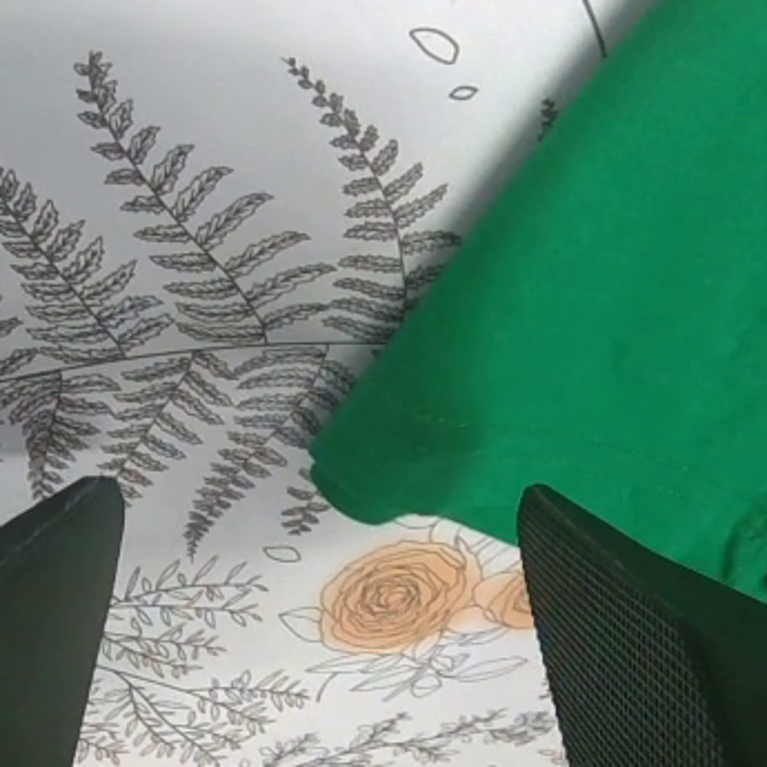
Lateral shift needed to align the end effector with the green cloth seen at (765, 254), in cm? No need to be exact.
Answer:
Right: 9 cm
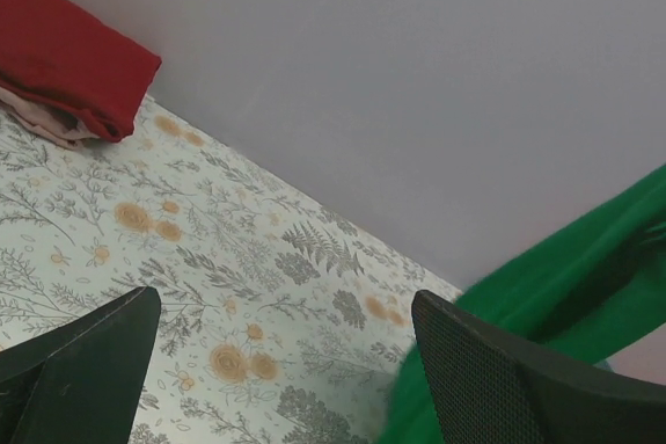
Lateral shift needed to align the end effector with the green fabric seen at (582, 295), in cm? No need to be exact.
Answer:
Right: 18 cm
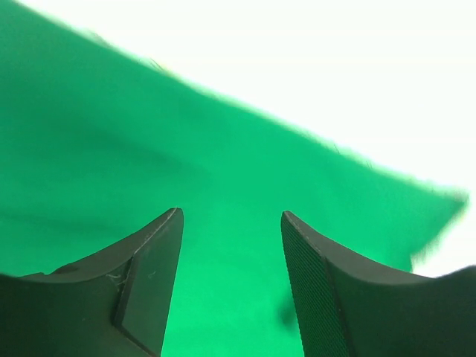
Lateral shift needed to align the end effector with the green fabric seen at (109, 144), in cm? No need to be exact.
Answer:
Left: 8 cm
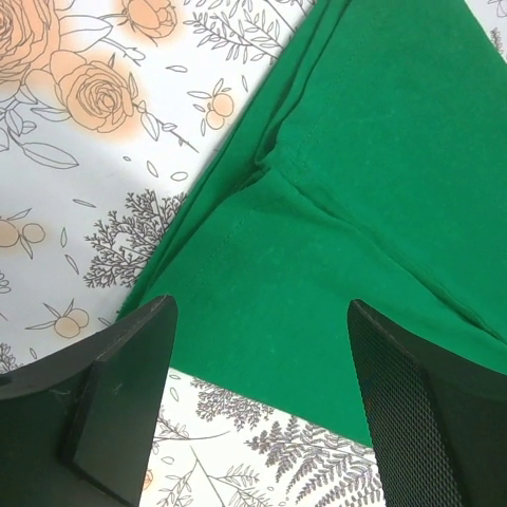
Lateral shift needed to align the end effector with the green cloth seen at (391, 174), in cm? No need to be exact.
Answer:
Right: 7 cm
